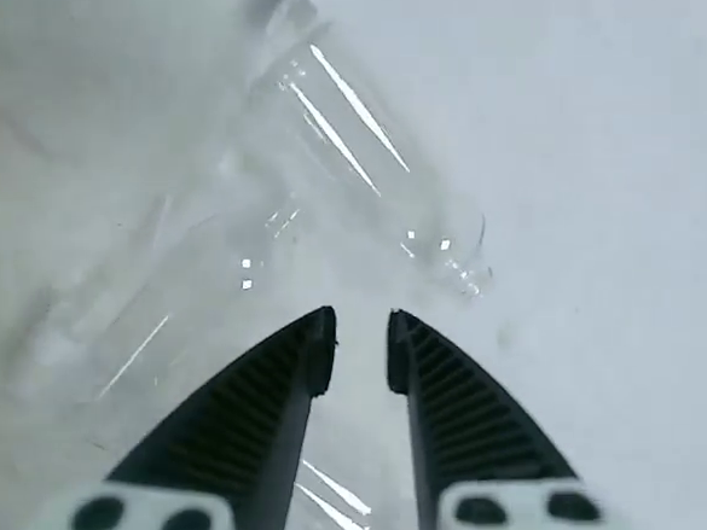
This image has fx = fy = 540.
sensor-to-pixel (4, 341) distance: 224 mm.
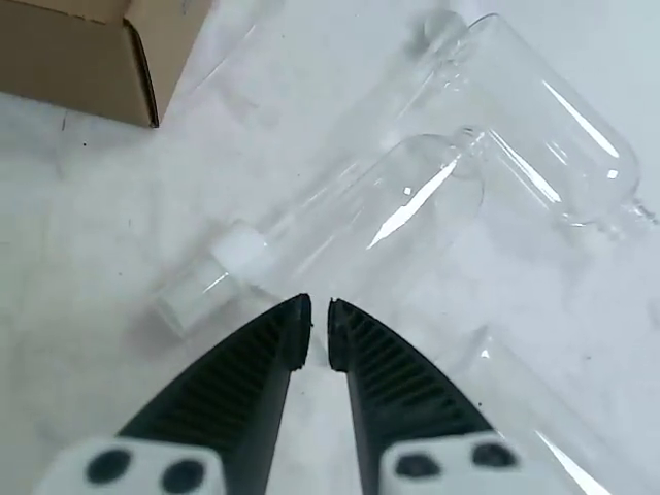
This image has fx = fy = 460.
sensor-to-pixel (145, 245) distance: 172 mm.
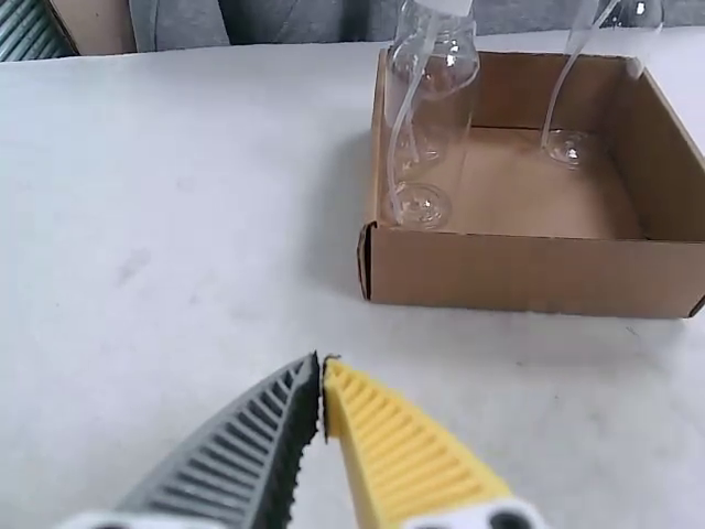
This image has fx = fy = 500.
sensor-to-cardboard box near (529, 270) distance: 242 mm.
